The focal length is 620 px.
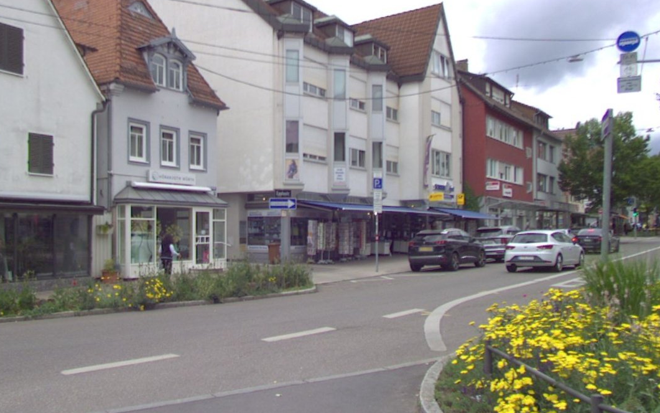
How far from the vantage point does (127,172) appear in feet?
67.2

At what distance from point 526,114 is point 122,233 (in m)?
44.9

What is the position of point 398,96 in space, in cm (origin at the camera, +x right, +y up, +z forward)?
(391, 625, 3745)

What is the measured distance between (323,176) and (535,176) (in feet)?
97.5

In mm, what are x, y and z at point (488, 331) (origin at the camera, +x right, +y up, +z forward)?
(2291, -1775, 9480)

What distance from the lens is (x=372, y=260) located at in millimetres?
31108

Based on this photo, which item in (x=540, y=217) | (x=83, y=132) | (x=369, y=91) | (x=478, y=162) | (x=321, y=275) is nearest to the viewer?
(x=83, y=132)

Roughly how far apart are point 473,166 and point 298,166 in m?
19.7

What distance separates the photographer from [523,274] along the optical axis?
2228cm

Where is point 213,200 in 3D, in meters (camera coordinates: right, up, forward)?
(-4.56, 0.24, 23.87)

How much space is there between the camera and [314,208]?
90.5ft

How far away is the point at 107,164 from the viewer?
65.2 feet

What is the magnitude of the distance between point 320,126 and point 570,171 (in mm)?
33723

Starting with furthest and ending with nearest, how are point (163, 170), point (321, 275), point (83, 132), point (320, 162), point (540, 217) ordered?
point (540, 217) > point (320, 162) > point (321, 275) > point (163, 170) > point (83, 132)

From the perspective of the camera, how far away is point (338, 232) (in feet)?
94.9

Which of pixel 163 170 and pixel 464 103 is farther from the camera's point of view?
pixel 464 103

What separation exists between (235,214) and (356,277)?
7484 millimetres

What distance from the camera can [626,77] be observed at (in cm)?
1900

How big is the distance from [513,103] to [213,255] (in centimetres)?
4111

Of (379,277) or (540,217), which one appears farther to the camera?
(540,217)

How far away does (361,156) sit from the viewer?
33798mm

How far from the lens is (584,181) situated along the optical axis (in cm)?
5539

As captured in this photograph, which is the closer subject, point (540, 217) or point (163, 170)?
point (163, 170)
